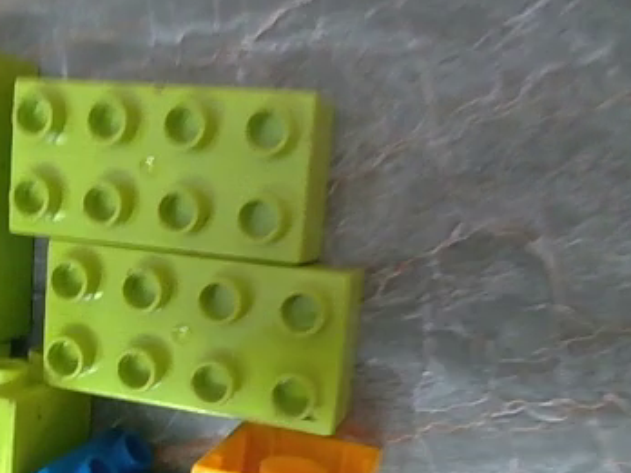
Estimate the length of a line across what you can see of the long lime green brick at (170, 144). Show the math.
Real size ≈ 3.1 cm
Endpoints: (163, 250), (174, 85)
Apparent size = √((174 - 163)² + (250 - 85)²) = 165 px
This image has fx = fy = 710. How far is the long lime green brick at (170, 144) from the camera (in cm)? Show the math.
Distance from the camera = focal length × real size / apparent size = 710 × 3.1 / 165 = 13.3 cm
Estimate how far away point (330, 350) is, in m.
0.13
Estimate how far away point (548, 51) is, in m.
0.13
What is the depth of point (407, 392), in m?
0.15
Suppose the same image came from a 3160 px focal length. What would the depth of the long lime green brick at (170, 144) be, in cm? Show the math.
Distance from the camera = focal length × real size / apparent size = 3160 × 3.1 / 165 = 59.4 cm
